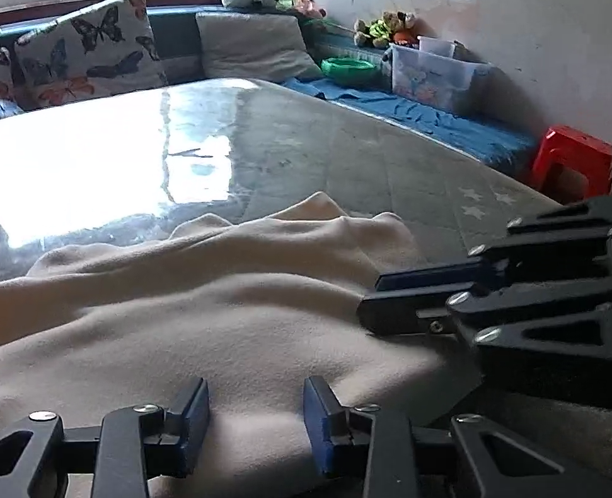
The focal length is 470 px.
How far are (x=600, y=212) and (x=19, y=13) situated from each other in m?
2.496

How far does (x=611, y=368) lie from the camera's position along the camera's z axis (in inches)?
4.20

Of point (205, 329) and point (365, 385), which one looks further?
point (205, 329)

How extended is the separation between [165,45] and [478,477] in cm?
228.9

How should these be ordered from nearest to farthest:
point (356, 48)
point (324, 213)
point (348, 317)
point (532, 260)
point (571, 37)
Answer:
point (532, 260) < point (348, 317) < point (324, 213) < point (571, 37) < point (356, 48)

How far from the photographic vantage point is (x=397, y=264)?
0.243 m

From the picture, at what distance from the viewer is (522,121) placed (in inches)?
76.12

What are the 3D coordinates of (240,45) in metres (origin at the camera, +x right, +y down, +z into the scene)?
(-0.305, -1.011, 2.152)

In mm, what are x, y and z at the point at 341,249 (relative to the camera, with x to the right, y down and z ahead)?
(18, 0, 242)

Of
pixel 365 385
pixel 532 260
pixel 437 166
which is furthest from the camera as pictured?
pixel 437 166

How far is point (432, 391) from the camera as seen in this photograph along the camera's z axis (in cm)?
16.7

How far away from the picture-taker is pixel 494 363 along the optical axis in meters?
0.138

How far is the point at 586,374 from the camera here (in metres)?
0.114

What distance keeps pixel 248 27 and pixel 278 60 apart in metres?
0.232

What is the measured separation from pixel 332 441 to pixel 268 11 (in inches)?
103.12

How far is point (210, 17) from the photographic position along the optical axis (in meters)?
2.066

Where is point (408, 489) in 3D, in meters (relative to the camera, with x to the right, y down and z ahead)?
(0.018, 0.041, 0.071)

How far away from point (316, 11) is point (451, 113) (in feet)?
3.685

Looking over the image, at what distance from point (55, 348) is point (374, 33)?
243.2cm

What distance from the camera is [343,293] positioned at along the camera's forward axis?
213 millimetres

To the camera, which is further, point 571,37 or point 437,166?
point 571,37

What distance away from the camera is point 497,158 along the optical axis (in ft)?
5.035

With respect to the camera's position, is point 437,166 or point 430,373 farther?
point 437,166
